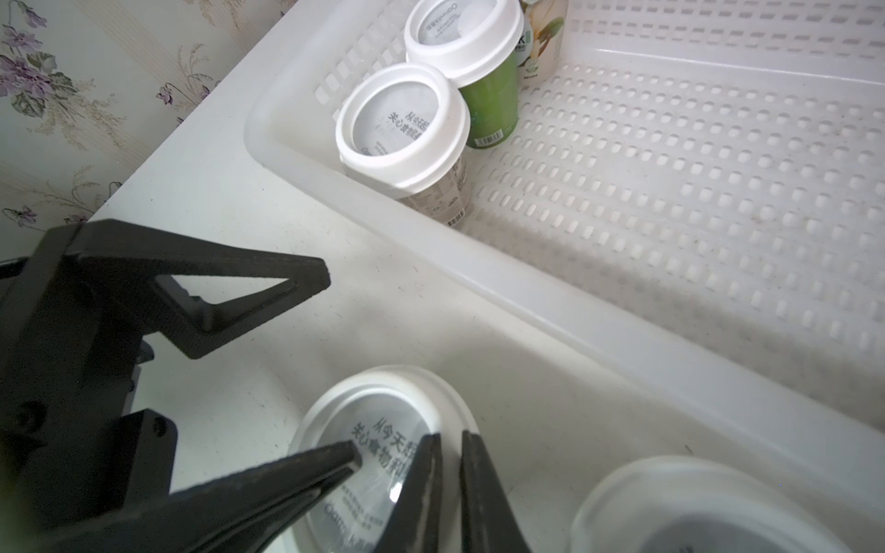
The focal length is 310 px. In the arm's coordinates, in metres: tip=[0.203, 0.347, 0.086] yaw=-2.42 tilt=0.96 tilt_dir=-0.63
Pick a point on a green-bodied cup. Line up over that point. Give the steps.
Green-bodied cup: pixel (490, 95)
Where the gripper would land: (446, 450)
Error right in the picture ≈ 0.019 m
Error up in the picture ≈ 0.185 m
Picture right, in the arm's axes = (cos(yaw), sin(yaw)) = (cos(-2.42), sin(-2.42)) = (-0.751, -0.661)
Picture up, in the arm's axes = (-sin(yaw), cos(yaw)) = (0.661, -0.751)
Move = error right × picture right + error up × picture up = 0.019 × (-0.751, -0.661) + 0.185 × (0.661, -0.751) = (0.108, -0.151) m
New position = tip + move = (0.203, 0.347) + (0.108, -0.151) = (0.311, 0.196) m
Distance to move = √(0.108² + (-0.151)²) = 0.186 m
Already lined up (within 0.02 m)? 0.186 ≥ 0.02, so no
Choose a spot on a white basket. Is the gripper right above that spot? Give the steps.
White basket: pixel (683, 185)
Where the gripper would land: (446, 450)
Error right in the picture ≈ 0.127 m
Error up in the picture ≈ 0.134 m
Picture right, in the arm's axes = (cos(yaw), sin(yaw)) = (cos(-2.42), sin(-2.42)) = (-0.751, -0.661)
Picture up, in the arm's axes = (-sin(yaw), cos(yaw)) = (0.661, -0.751)
Move = error right × picture right + error up × picture up = 0.127 × (-0.751, -0.661) + 0.134 × (0.661, -0.751) = (-0.007, -0.185) m
New position = tip + move = (0.203, 0.347) + (-0.007, -0.185) = (0.196, 0.162) m
Distance to move = √((-0.007)² + (-0.185)²) = 0.185 m
Lined up (within 0.02 m)? 0.185 ≥ 0.02, so no
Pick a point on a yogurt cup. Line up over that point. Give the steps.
Yogurt cup: pixel (404, 120)
Where the gripper would land: (446, 450)
Error right in the picture ≈ -0.026 m
Error up in the picture ≈ 0.148 m
Picture right, in the arm's axes = (cos(yaw), sin(yaw)) = (cos(-2.42), sin(-2.42)) = (-0.751, -0.661)
Picture up, in the arm's axes = (-sin(yaw), cos(yaw)) = (0.661, -0.751)
Move = error right × picture right + error up × picture up = -0.026 × (-0.751, -0.661) + 0.148 × (0.661, -0.751) = (0.117, -0.094) m
New position = tip + move = (0.203, 0.347) + (0.117, -0.094) = (0.320, 0.253) m
Distance to move = √(0.117² + (-0.094)²) = 0.150 m
Already lined up (within 0.02 m)? 0.150 ≥ 0.02, so no
